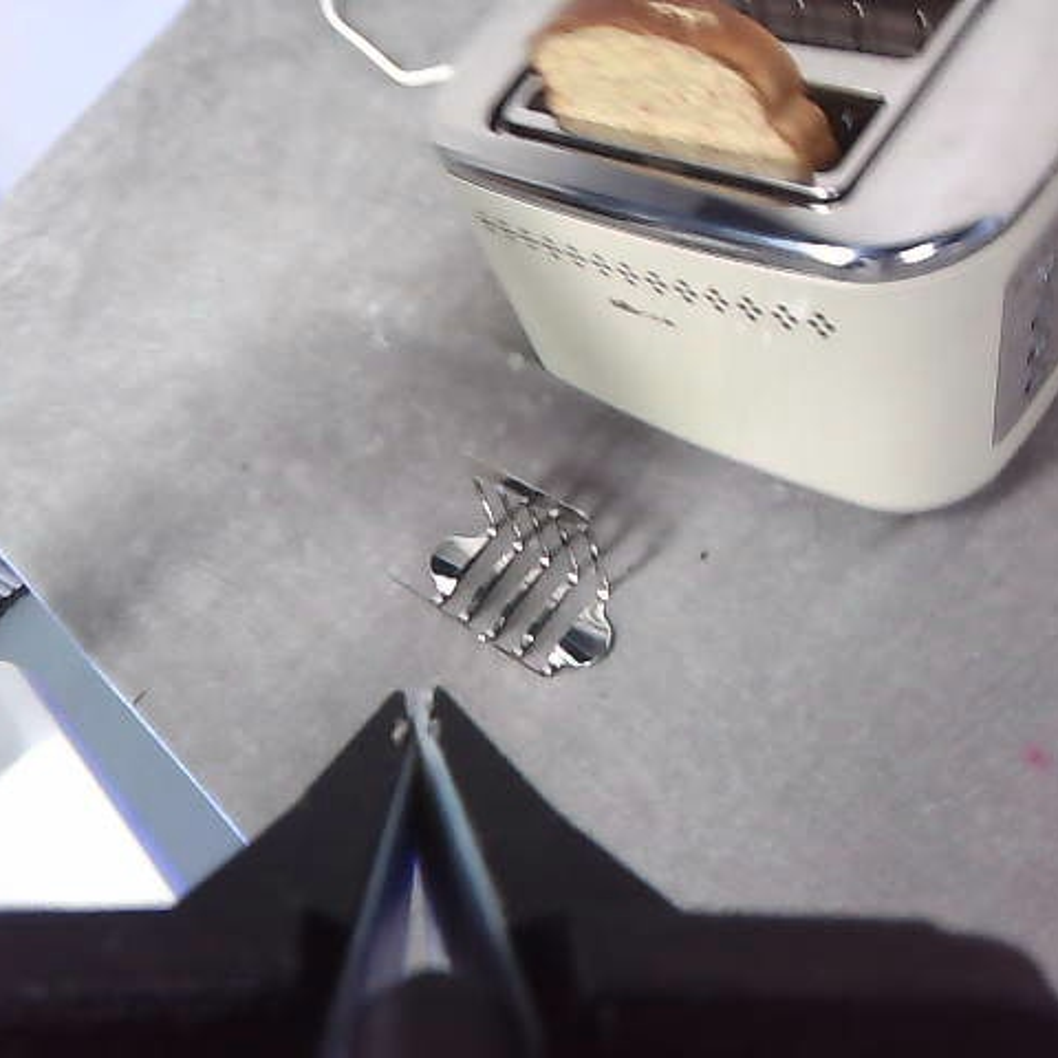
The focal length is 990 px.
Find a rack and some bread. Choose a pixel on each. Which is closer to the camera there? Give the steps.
Rack: pixel (523, 574), depth ~ 51.4 cm
Bread: pixel (677, 84), depth ~ 33.3 cm
Compare the depths: 33.3 < 51.4
Closer to the camera: bread
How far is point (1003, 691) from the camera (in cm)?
39.8
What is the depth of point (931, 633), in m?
0.419
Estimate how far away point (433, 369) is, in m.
0.607
